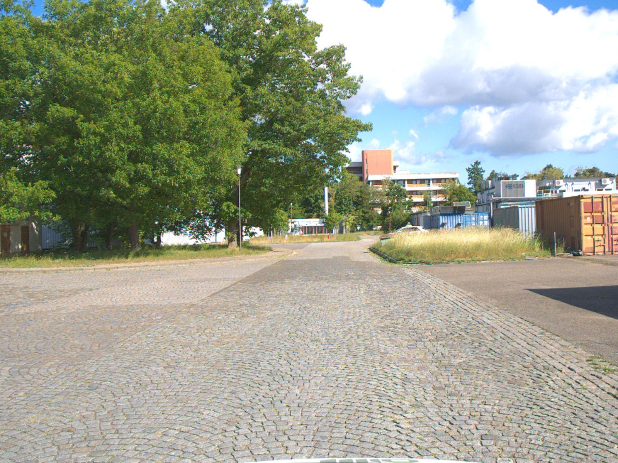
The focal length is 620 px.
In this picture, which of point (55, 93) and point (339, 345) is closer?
point (339, 345)

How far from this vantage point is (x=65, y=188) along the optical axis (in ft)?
101

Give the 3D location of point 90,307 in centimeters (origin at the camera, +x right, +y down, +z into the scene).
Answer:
(-463, 155, 1351)

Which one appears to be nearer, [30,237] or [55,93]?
[55,93]

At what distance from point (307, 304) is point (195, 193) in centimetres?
1924

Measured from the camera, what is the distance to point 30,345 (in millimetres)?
9057

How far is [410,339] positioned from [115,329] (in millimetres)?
4746

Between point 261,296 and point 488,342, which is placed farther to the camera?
point 261,296

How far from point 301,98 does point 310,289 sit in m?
26.6

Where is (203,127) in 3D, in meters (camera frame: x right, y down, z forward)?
(-5.09, -4.80, 30.47)

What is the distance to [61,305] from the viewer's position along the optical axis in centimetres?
1400

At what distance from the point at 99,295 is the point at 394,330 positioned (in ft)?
31.4

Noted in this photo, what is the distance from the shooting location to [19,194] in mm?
28954

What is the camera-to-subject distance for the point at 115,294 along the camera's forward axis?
1656 centimetres

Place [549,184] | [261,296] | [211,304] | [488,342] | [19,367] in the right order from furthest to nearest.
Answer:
[549,184]
[261,296]
[211,304]
[488,342]
[19,367]

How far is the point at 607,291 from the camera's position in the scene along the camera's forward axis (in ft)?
44.5

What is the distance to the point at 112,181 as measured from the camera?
28181 millimetres

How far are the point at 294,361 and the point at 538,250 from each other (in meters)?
23.2

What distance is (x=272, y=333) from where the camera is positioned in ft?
30.8

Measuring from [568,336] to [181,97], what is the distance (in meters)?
23.6

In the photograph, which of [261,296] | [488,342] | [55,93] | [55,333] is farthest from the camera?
[55,93]

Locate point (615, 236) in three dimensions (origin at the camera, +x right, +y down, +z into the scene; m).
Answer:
(13.48, 0.20, 26.93)

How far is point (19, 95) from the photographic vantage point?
27.2 m
